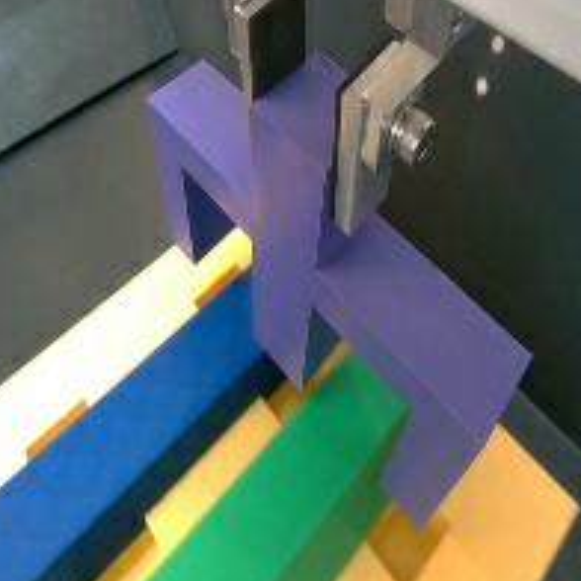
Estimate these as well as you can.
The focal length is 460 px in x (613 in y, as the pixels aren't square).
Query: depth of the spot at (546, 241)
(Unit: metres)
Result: The camera sees the spot at (546, 241) at a depth of 0.261 m.
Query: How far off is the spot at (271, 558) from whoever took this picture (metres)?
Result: The z-distance from the camera to the spot at (271, 558) is 0.158 m.
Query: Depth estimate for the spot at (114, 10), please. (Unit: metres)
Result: The camera is separated from the spot at (114, 10) by 0.456 m.
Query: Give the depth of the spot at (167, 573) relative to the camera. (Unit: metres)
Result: In camera coordinates, the spot at (167, 573) has a depth of 0.159 m.
